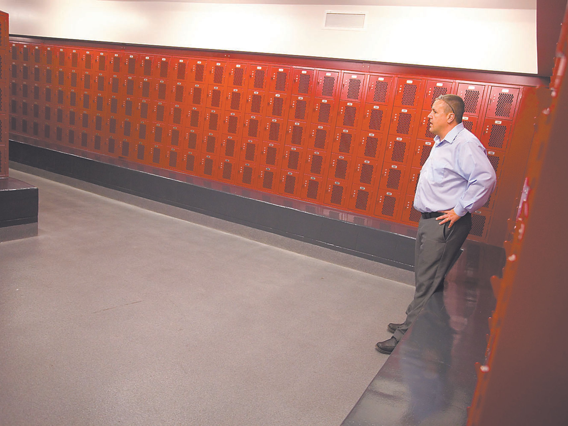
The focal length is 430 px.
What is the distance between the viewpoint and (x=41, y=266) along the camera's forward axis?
3.24 metres

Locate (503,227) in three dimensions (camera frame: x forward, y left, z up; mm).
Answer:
(4149, -2149, -143)

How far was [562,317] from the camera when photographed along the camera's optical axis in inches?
22.3

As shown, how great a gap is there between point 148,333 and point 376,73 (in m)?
3.53

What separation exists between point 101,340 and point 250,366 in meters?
0.83

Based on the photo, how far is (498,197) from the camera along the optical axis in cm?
412

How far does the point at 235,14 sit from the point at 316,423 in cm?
492

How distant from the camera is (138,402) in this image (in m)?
1.89

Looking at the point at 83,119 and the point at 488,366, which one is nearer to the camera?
the point at 488,366

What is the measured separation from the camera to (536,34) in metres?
2.54

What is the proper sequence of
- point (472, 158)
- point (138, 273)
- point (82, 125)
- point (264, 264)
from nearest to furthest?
point (472, 158) → point (138, 273) → point (264, 264) → point (82, 125)

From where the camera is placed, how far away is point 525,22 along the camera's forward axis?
392 cm

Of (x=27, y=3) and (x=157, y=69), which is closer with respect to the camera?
(x=157, y=69)

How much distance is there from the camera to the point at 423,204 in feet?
7.49

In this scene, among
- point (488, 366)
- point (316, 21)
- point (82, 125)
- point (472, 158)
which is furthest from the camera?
point (82, 125)

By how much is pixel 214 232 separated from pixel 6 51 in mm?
2558

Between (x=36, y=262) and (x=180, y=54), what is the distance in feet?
11.6

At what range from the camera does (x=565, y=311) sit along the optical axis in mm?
564

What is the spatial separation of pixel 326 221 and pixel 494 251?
157 centimetres

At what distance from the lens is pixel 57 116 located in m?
6.95

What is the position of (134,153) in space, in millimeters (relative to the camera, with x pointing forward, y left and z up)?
(6294, 2189, 871)

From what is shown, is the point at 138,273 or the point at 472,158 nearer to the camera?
the point at 472,158

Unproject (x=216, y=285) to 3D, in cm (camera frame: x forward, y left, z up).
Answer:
(333, 53, -57)
